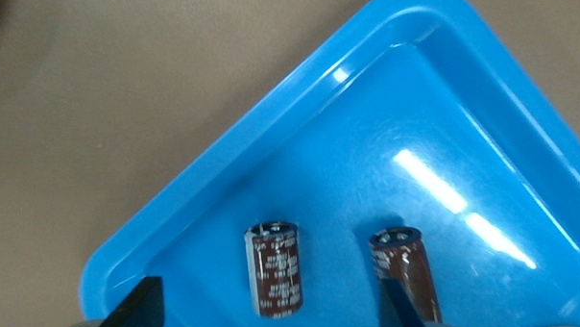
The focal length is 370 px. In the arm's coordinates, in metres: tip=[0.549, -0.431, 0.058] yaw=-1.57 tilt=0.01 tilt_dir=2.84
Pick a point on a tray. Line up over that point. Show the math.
Tray: pixel (410, 122)
Spot straight below the gripper: (276, 268)
Gap right in the image ≈ 0.078 m
Gap up in the image ≈ 0.076 m
Image right, in the arm's axes = (cos(yaw), sin(yaw)) = (cos(-1.57), sin(-1.57)) = (0.001, -1.000)
Image up, in the arm's axes = (-sin(yaw), cos(yaw)) = (1.000, 0.001)
Move = gap right × image right + gap up × image up = 0.078 × (0.001, -1.000) + 0.076 × (1.000, 0.001) = (0.076, -0.078) m
New position = tip + move = (0.549, -0.431) + (0.076, -0.078) = (0.625, -0.509) m
Length of the move = √(0.076² + (-0.078)²) = 0.109 m
Already lined up (within 0.02 m)? 0.109 ≥ 0.02, so no
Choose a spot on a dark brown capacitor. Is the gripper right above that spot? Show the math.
Dark brown capacitor: pixel (271, 242)
Spot straight below the gripper: (276, 268)
Gap right in the image ≈ -0.002 m
Gap up in the image ≈ 0.014 m
Image right, in the arm's axes = (cos(yaw), sin(yaw)) = (cos(-1.57), sin(-1.57)) = (0.001, -1.000)
Image up, in the arm's axes = (-sin(yaw), cos(yaw)) = (1.000, 0.001)
Move = gap right × image right + gap up × image up = -0.002 × (0.001, -1.000) + 0.014 × (1.000, 0.001) = (0.014, 0.002) m
New position = tip + move = (0.549, -0.431) + (0.014, 0.002) = (0.563, -0.429) m
Length of the move = √(0.014² + 0.002²) = 0.014 m
Lined up (within 0.02 m)? 0.014 < 0.02, so yes
